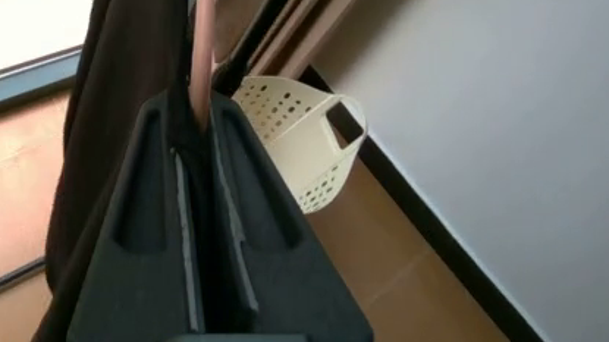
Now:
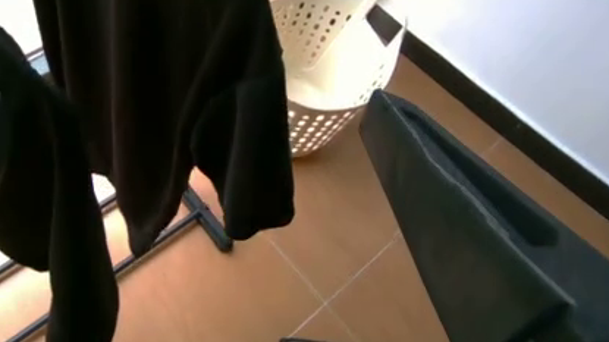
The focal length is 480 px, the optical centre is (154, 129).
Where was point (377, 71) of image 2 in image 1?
[330, 171]
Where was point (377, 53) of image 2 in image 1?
[333, 152]
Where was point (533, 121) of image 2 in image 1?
[463, 239]
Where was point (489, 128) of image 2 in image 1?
[420, 236]
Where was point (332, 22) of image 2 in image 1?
[290, 110]
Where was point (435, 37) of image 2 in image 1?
[384, 138]
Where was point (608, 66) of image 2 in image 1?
[539, 205]
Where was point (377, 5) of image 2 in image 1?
[342, 104]
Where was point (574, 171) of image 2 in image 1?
[493, 294]
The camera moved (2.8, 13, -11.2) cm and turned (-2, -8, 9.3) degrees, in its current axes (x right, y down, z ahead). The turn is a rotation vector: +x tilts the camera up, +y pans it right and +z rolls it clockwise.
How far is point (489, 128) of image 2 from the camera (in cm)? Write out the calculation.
Same point in image 1: (420, 236)
Lens distortion: small
Without the rotation = (420, 236) rotated by (2, 8, -9.3) degrees = (528, 174)
Shift in y = 174 − 128 = 46 px
Pixels from centre = 174 − 129 = 45 px
Depth = (focal length × move down − pixels from centre × move ahead) ÷ shift = (480 × 13 − 45 × (-11.2)) ÷ 46 = (6240 − (-504)) ÷ 46 = 6744 ÷ 46 = 146.6 cm
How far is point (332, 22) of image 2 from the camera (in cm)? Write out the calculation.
Same point in image 1: (290, 110)
Lens distortion: small
Without the rotation = (290, 110) rotated by (2, 8, -9.3) degrees = (359, 63)
Shift in y = 63 − 22 = 41 px
Pixels from centre = 63 − 129 = -66 px
Depth = (focal length × move down − pixels from centre × move ahead) ÷ shift = (480 × 13 − (-66) × (-11.2)) ÷ 41 = (6240 − 739.2) ÷ 41 = 5500.8 ÷ 41 = 134.2 cm
